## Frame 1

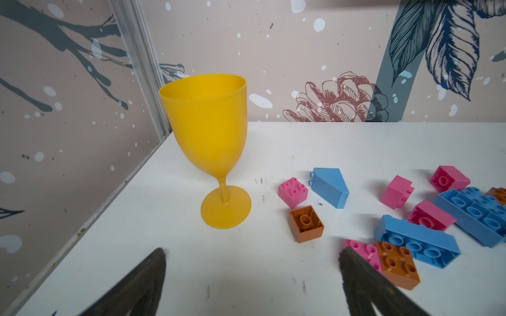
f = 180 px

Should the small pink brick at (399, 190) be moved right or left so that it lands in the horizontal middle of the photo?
left
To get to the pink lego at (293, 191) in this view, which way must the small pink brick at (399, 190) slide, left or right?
left
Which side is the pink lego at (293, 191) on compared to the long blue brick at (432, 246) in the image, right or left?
left
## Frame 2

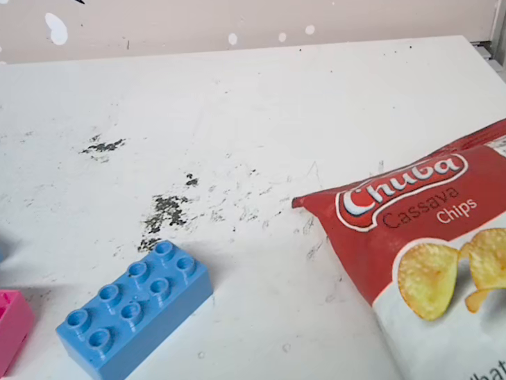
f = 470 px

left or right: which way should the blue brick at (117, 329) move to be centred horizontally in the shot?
right
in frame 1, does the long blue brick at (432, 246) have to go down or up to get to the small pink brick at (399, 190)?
up
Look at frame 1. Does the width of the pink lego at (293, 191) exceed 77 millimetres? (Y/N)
N
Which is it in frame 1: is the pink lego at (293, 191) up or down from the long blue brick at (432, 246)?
up
